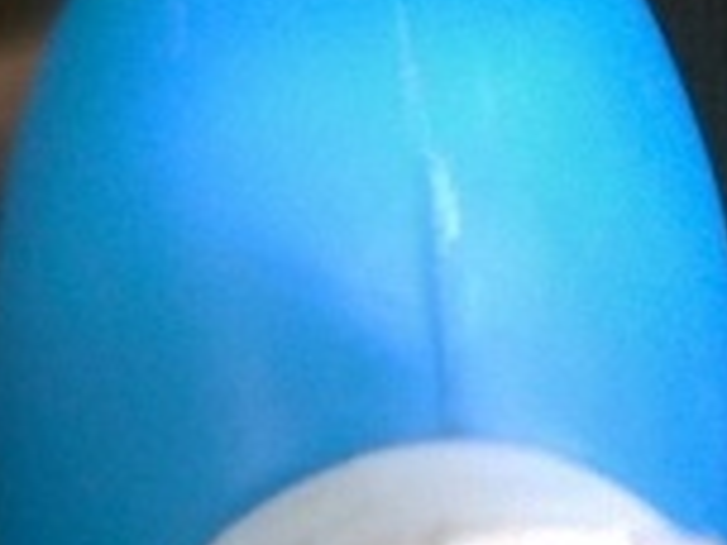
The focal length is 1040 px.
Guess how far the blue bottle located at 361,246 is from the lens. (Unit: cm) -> 6.6 cm or so.
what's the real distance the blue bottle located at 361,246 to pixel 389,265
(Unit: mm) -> Close to 2 mm.
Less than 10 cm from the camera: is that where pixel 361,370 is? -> Yes.
